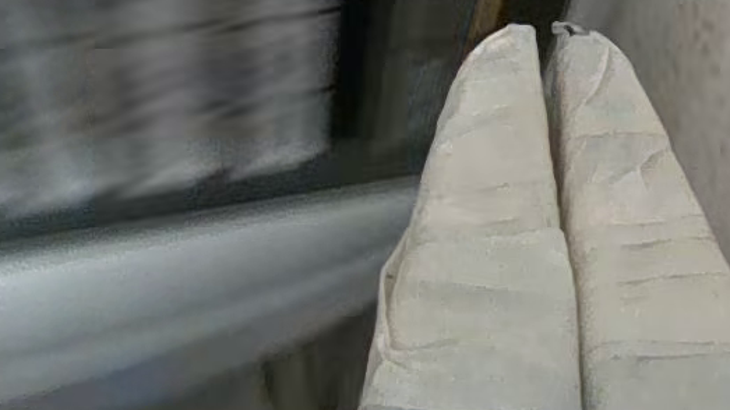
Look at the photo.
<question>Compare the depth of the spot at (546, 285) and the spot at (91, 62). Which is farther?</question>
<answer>The spot at (91, 62)</answer>
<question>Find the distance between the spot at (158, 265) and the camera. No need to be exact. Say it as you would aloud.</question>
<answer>Nineteen centimetres</answer>
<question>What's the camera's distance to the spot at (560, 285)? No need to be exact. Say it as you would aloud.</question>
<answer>Nine centimetres</answer>
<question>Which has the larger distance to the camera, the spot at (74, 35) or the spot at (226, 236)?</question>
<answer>The spot at (226, 236)</answer>
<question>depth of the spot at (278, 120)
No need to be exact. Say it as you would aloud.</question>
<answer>Seventeen centimetres</answer>
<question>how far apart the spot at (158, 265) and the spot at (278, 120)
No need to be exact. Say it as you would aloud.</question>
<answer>Four centimetres</answer>
